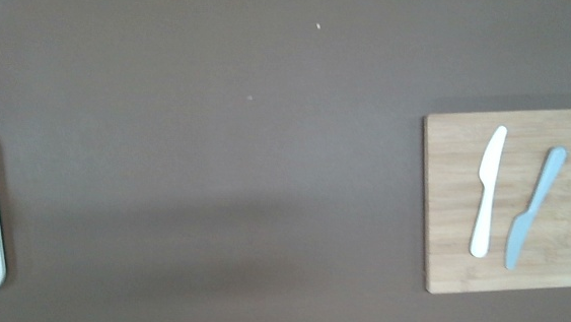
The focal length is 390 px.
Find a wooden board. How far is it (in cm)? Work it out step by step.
Location: (569, 251)
Edges: (528, 111), (534, 287)
Size in pixels = sqrt((534 - 528)**2 + (287 - 111)**2) = 176 px
Real size ~ 23.9 cm
Depth = focal length * real size / size in pixels = 390 * 23.9 / 176 = 53.0 cm
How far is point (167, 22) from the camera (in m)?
0.494
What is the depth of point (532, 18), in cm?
50.6
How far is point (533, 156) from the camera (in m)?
0.516
